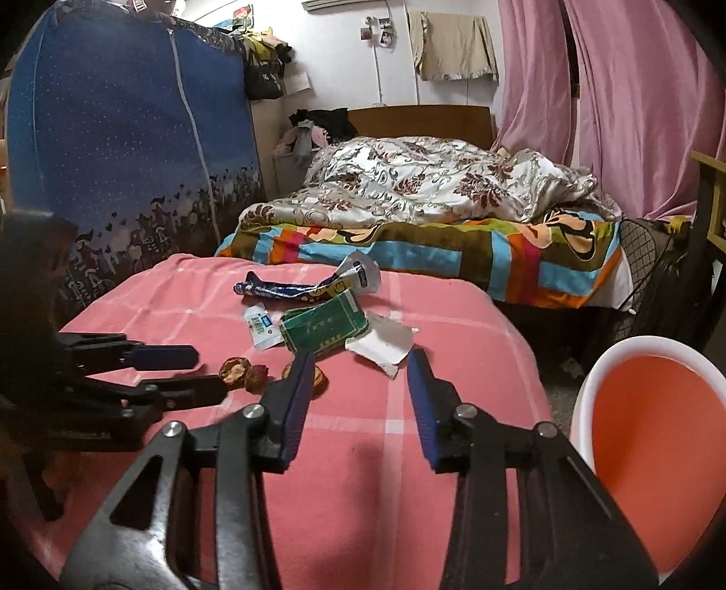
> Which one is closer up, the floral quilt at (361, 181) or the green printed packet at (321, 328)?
green printed packet
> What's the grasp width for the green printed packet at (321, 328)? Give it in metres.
0.032
